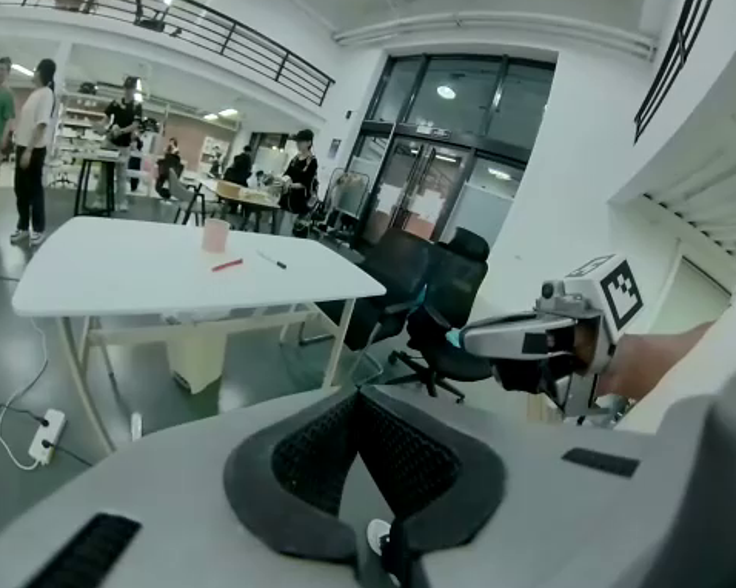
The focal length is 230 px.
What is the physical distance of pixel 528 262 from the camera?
280.4 cm

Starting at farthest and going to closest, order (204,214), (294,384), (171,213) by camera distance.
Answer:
(171,213)
(204,214)
(294,384)

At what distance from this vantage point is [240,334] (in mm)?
1446

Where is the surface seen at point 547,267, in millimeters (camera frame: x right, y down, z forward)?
(2396, -312, 2684)

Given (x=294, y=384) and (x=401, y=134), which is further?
(x=401, y=134)

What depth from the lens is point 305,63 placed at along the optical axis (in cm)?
359.5

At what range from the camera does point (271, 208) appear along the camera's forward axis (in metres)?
2.104

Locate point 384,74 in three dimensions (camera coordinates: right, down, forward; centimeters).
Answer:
(43.0, -492.3, 394.2)

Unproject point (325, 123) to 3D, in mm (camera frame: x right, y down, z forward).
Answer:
(-976, -4019, 4607)

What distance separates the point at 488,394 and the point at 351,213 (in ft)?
13.077

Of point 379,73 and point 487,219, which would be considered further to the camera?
point 379,73

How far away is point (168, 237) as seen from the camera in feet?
2.098

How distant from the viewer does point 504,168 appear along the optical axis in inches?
122.43

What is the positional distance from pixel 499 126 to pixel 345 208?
3283mm

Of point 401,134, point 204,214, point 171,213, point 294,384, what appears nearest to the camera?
point 294,384

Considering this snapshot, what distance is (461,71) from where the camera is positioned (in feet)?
10.307

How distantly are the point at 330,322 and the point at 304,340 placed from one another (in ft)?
1.715

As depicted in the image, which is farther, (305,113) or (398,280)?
(305,113)

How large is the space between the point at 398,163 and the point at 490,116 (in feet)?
6.124

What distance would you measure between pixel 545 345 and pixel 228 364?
1.442m

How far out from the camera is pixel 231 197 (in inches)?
68.53

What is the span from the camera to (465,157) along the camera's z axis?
3307mm

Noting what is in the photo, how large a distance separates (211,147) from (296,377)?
668.5 cm
